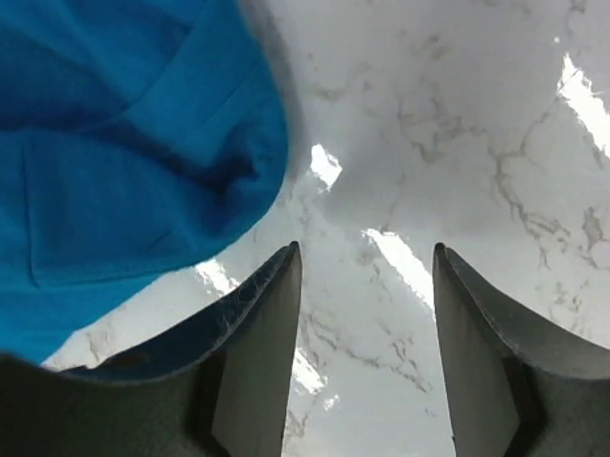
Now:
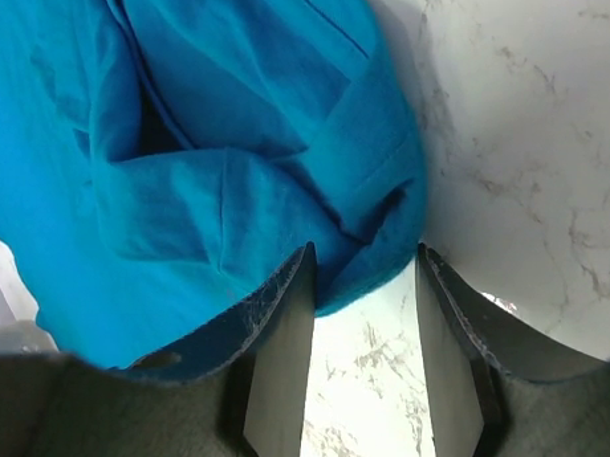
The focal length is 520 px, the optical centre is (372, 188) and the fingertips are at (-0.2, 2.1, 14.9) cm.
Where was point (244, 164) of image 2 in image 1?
[53, 141]
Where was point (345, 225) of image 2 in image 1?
[191, 171]
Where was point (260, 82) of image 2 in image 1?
[75, 34]
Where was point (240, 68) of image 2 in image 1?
[39, 23]
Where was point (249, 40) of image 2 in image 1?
out of view
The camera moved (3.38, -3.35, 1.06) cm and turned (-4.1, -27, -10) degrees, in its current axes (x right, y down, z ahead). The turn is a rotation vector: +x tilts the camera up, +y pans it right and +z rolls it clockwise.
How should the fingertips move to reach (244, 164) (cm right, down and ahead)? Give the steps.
Same point in image 1: (53, 141)
Lens distortion: small
With the camera's turn undone = (53, 141) rotated by (4.1, 27, 10) degrees = (342, 84)
Disparity in x = 342 - 244 = 98 px
Pixels from centre = 342 - 372 = -30 px
Depth = (focal length * move right - pixels from centre * move ahead) / disparity = (520 * 3.38 - (-30) * 1.06) / 98 = (1757.6 - (-31.8)) / 98 = 1789.4 / 98 = 18.3 cm
Right of the camera = (x - centre x) * depth / focal length = (244 - 372) * 18.3 / 520 = -4.5 cm
Down from the camera = (y - centre y) * depth / focal length = (164 - 188) * 18.3 / 520 = -0.8 cm
From the fingertips = (right, down, depth) - fingertips = (-4.5, -0.8, 18.3) - (-0.2, 2.1, 14.9) = (-4.3, -2.9, 3.4) cm
Between the fingers? no
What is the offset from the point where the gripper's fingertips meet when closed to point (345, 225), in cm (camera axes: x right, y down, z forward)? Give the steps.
Same point in image 1: (191, 171)
Lens distortion: small
With the camera's turn undone = (191, 171) rotated by (4.1, 27, 10) degrees = (451, 126)
Disparity in x = 451 - 345 = 106 px
Pixels from centre = 451 - 372 = 79 px
Depth = (focal length * move right - pixels from centre * move ahead) / disparity = (520 * 3.38 - 79 * 1.06) / 106 = (1757.6 - 83.74) / 106 = 1673.86 / 106 = 15.8 cm
Right of the camera = (x - centre x) * depth / focal length = (345 - 372) * 15.8 / 520 = -0.8 cm
Down from the camera = (y - centre y) * depth / focal length = (225 - 188) * 15.8 / 520 = 1.1 cm
From the fingertips = (right, down, depth) - fingertips = (-0.8, 1.1, 15.8) - (-0.2, 2.1, 14.9) = (-0.6, -1.0, 0.9) cm
Between the fingers? maybe
